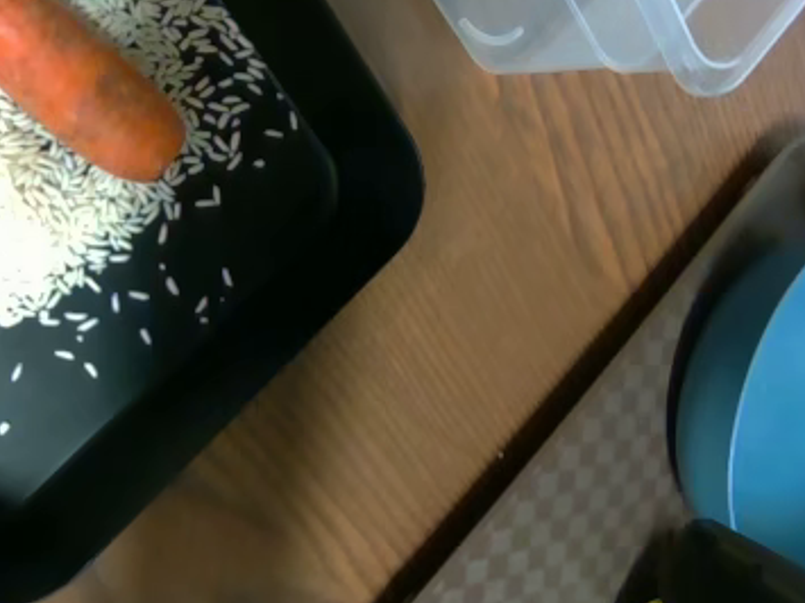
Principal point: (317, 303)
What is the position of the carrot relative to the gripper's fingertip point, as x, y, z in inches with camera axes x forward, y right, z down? [3.5, -2.9, -4.0]
